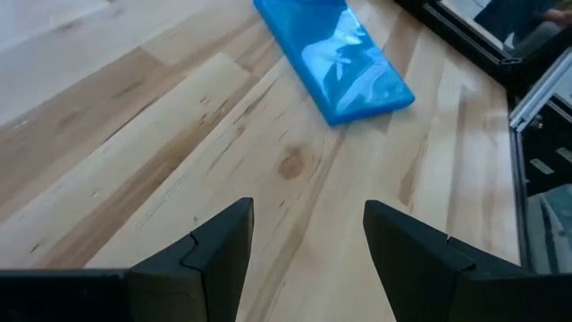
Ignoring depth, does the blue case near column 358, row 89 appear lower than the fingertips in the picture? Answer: No.
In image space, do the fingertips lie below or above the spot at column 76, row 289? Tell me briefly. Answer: The fingertips appear above the spot at column 76, row 289 in the picture.
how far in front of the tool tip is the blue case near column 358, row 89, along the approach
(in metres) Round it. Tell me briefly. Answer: 0.22 m along the approach axis.
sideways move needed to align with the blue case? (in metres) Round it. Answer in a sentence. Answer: That's 0.06 m right.
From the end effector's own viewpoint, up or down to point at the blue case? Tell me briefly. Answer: Up, in the image.
